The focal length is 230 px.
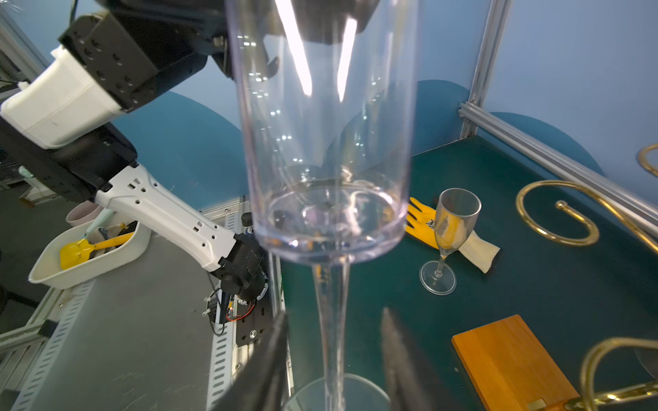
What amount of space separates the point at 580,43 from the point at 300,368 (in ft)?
2.656

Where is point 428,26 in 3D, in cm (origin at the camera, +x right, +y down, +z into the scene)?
(24.5, -38.2, 57.2)

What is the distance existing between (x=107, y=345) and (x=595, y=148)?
111.4 cm

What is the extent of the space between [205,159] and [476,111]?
2.691 ft

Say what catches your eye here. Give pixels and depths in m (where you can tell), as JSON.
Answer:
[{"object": "small glass", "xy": [448, 228]}, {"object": "yellow glove", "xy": [420, 221], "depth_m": 0.558}]

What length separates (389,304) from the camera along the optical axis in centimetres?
45.8

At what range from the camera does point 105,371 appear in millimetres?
453

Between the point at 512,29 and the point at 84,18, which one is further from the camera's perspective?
the point at 512,29

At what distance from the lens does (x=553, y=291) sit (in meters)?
0.428

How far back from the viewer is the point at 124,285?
0.587 metres

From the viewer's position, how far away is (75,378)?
451 millimetres

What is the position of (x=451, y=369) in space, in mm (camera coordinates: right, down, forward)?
(198, 270, 375)

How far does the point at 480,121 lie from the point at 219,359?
2.887 feet

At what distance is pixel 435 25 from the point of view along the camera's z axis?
1.884ft

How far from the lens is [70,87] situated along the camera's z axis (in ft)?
0.689

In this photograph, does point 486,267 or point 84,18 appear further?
point 486,267

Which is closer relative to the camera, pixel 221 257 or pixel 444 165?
pixel 221 257

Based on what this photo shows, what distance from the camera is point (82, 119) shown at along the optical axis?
229 millimetres
